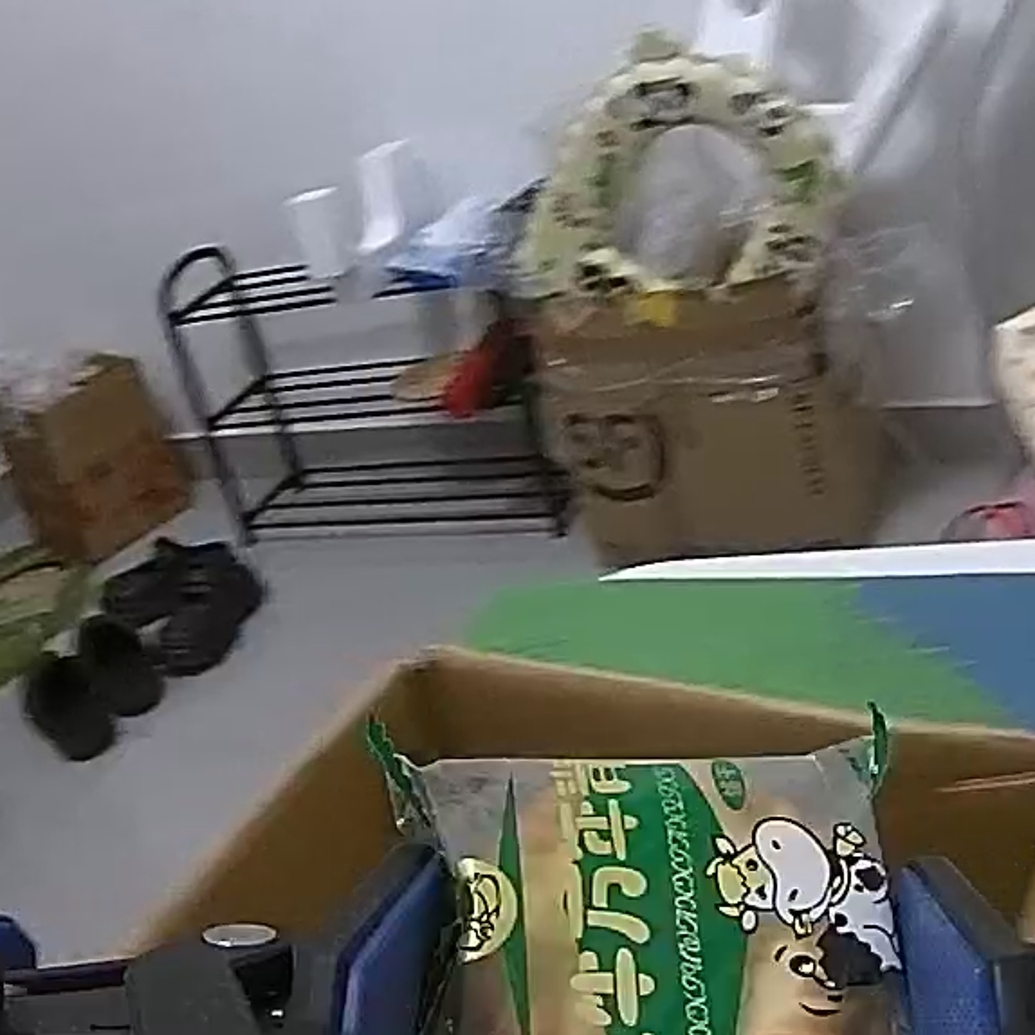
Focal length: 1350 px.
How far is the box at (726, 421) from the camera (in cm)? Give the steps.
Physical size ≈ 45.3 cm
Endpoints: (545, 438), (872, 408)
Apparent size = √((872 − 545)² + (438 − 408)²) = 328 px
Depth = focal length × physical size ÷ apparent size = 1350 × 45.3 ÷ 328 = 186.4 cm
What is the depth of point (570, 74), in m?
1.920
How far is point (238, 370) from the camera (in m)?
2.371
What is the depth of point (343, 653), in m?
1.966
